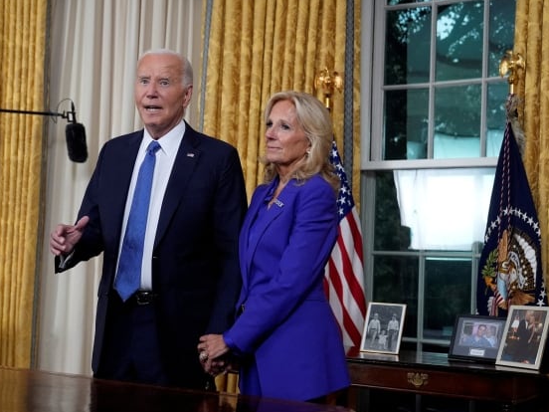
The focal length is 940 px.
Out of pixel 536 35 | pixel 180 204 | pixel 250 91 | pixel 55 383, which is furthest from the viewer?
pixel 250 91

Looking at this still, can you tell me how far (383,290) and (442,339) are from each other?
0.39 metres

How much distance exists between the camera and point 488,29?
4634 millimetres

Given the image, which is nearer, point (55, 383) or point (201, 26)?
point (55, 383)

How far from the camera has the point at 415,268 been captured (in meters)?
4.76

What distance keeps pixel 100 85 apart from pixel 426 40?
6.34 feet

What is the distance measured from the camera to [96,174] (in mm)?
3026

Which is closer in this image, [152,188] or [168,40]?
[152,188]

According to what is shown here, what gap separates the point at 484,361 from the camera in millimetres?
3851

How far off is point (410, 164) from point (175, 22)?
5.19 ft

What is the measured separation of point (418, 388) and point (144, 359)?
4.86ft

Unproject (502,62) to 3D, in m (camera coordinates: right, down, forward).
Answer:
(1.00, -0.63, 4.14)

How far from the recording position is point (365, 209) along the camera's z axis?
4881mm

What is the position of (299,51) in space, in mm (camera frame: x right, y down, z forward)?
(127, -776, 4724)

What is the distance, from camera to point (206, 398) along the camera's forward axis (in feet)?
6.02

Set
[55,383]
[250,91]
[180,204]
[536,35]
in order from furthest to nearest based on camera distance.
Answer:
1. [250,91]
2. [536,35]
3. [180,204]
4. [55,383]

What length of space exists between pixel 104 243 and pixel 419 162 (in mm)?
2265

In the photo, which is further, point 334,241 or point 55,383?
point 334,241

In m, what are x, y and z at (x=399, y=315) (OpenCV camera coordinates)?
(0.55, 0.49, 4.15)

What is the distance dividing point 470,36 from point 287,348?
8.36 feet

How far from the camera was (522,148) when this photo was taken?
4137 mm

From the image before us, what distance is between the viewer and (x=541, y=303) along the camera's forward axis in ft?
12.9

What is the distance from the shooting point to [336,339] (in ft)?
9.08
